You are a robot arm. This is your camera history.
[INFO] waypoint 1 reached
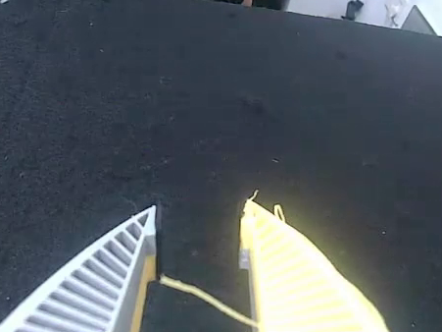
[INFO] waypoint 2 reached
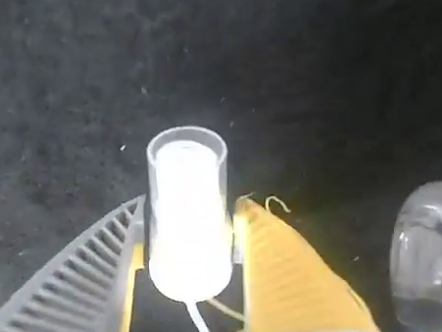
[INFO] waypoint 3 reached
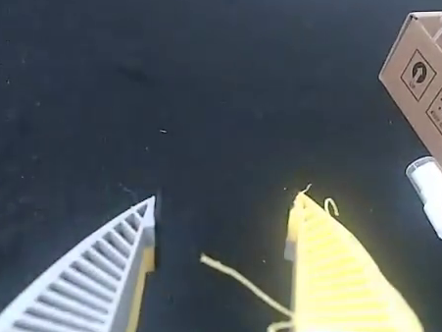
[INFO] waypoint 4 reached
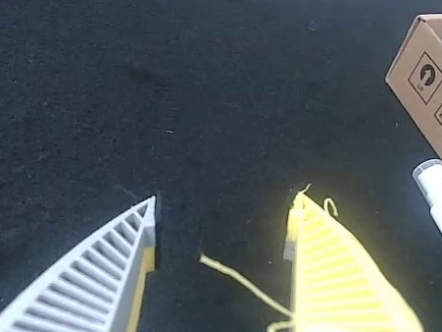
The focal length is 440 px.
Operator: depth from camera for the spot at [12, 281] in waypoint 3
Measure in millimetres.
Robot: 201 millimetres
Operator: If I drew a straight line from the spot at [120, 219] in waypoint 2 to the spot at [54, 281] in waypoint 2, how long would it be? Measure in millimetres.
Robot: 27 millimetres
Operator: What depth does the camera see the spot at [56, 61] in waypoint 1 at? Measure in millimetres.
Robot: 313 millimetres
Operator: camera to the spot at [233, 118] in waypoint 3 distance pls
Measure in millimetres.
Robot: 287 millimetres
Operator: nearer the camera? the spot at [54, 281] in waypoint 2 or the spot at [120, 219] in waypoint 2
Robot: the spot at [54, 281] in waypoint 2
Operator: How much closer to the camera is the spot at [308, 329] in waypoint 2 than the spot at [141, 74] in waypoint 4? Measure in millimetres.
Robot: 212 millimetres
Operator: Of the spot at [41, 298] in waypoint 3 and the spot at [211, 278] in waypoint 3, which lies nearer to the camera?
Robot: the spot at [41, 298] in waypoint 3
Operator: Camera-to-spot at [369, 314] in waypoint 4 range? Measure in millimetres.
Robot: 89 millimetres
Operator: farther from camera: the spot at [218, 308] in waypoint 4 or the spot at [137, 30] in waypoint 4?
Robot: the spot at [137, 30] in waypoint 4
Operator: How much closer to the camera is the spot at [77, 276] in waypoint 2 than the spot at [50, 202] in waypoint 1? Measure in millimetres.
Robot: 134 millimetres
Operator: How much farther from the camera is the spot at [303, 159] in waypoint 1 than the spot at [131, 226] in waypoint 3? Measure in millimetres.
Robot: 168 millimetres
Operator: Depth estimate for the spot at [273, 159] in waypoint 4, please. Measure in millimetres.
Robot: 268 millimetres
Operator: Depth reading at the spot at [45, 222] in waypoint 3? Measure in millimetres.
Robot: 222 millimetres
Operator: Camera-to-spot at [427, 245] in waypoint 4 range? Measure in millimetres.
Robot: 244 millimetres
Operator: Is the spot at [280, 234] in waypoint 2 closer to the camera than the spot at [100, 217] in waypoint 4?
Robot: yes
